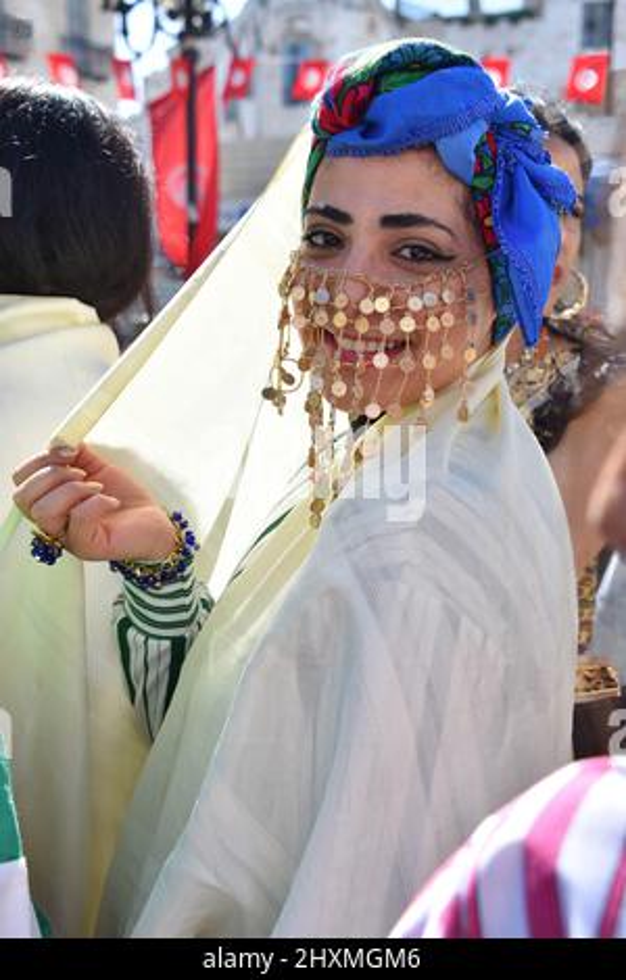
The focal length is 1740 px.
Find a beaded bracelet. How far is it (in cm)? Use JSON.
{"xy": [165, 566], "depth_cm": 173.6}
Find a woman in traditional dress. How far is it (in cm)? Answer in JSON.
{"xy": [372, 553], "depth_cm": 154.0}
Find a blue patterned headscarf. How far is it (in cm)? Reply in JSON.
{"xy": [466, 149], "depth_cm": 163.7}
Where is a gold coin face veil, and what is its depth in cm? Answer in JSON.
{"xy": [368, 349], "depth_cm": 166.3}
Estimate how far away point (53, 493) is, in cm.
167.2
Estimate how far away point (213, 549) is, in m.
1.877
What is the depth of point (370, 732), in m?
1.486
